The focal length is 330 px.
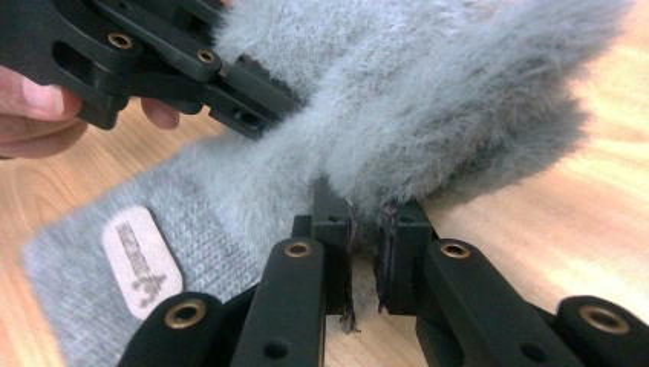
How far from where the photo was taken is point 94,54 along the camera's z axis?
0.076 metres

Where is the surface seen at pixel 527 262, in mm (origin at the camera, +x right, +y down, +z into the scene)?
(84, 33, 137)

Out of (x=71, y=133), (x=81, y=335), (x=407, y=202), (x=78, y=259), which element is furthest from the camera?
(x=78, y=259)

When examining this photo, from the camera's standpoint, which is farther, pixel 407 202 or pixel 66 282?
pixel 66 282

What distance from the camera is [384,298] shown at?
0.082 m

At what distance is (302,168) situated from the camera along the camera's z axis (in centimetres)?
9.7

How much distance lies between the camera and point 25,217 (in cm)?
21.1

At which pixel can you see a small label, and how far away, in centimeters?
(141, 259), 17.5 centimeters

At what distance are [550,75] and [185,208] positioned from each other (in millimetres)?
172

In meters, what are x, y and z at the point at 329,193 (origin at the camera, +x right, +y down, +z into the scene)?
(0.002, 0.003, 0.090)

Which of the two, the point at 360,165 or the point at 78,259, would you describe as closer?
the point at 360,165

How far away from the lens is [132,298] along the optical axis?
16.5cm

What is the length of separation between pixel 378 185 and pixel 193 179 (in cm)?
13.6

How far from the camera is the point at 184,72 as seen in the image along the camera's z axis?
3.63 inches

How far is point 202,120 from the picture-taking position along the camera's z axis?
21.7 centimetres

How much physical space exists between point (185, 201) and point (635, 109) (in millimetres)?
230

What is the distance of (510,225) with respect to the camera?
14.5cm

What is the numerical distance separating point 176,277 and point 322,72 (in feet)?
0.402
